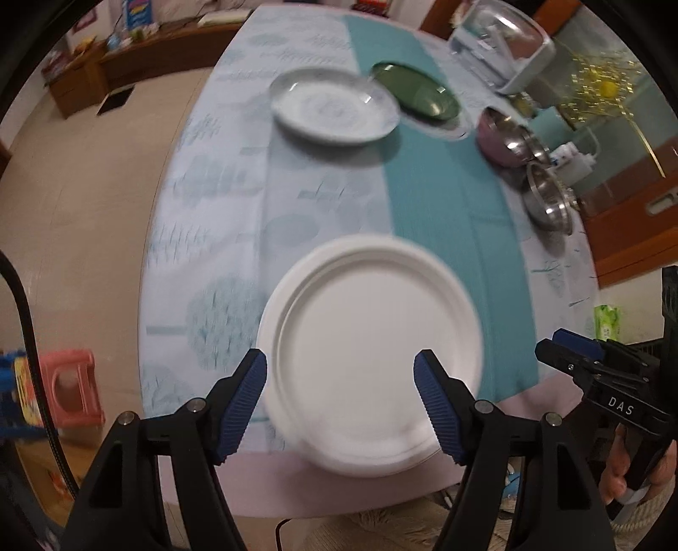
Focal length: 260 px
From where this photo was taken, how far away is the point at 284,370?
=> 21.5cm.
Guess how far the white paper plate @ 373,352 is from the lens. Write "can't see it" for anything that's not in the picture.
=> 23.2cm.
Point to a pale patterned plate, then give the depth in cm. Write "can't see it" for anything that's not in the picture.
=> 335,106, 28.7cm
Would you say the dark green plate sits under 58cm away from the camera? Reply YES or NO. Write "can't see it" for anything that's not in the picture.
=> YES.
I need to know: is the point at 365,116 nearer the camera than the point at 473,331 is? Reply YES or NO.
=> NO.
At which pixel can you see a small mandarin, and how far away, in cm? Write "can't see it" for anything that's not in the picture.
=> can't see it
